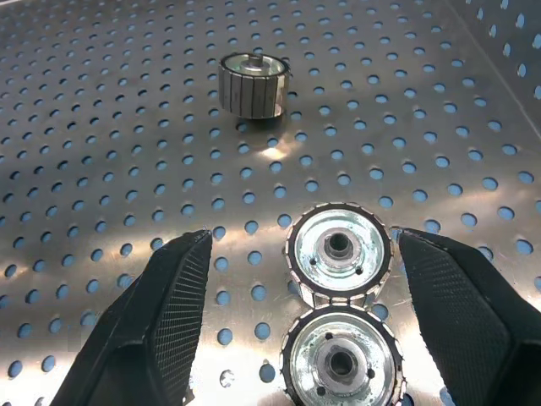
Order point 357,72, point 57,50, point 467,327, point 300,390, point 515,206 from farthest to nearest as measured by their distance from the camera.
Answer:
point 57,50
point 357,72
point 515,206
point 300,390
point 467,327

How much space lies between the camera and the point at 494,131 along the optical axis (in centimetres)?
18.3

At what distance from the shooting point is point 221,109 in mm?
220

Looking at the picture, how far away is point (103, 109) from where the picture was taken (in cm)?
23.6

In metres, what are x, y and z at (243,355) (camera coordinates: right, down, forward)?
(-0.010, 0.069, 0.147)

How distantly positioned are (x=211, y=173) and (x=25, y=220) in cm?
11.8

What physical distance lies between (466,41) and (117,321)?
0.26 meters

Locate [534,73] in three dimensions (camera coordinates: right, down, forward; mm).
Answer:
(160, -75, 195)

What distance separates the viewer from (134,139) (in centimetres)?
21.7

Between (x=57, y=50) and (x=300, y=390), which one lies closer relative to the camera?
(x=300, y=390)

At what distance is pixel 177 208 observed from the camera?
188 millimetres

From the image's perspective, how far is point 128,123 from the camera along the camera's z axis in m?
0.23

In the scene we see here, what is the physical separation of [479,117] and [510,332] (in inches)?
6.59

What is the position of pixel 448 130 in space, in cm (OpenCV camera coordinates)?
(10.4, -4.0, 18.8)

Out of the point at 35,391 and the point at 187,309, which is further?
the point at 35,391

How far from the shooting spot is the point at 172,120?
0.22m

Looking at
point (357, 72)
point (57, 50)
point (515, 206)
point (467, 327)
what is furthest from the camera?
point (57, 50)

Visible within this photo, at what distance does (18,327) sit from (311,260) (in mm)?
152

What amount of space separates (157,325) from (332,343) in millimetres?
89

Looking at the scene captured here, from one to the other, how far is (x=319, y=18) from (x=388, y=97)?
0.10m

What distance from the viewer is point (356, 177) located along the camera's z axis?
18.2cm

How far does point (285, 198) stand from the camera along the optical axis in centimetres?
18.1
